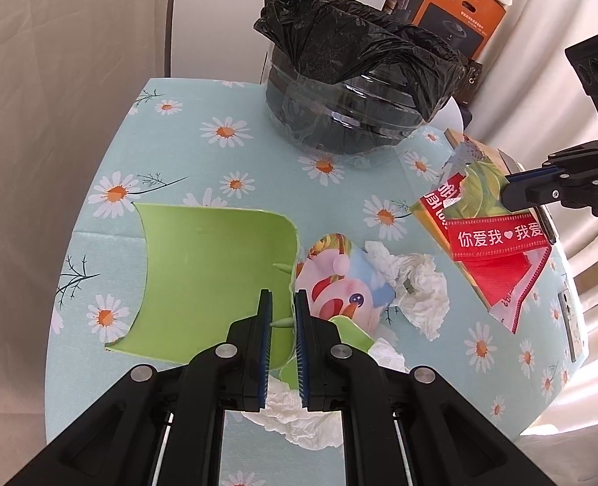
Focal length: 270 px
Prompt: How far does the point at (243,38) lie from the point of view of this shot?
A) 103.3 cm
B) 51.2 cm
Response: A) 103.3 cm

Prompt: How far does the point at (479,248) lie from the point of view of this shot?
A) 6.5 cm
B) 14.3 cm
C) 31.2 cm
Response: B) 14.3 cm

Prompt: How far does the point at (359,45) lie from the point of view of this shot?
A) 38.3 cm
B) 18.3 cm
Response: B) 18.3 cm

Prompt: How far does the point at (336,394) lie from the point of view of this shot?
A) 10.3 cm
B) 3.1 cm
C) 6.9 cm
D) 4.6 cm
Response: C) 6.9 cm

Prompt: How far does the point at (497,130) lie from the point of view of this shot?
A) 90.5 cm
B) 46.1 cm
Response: A) 90.5 cm

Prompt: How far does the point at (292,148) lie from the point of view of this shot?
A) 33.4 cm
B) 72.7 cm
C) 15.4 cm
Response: A) 33.4 cm

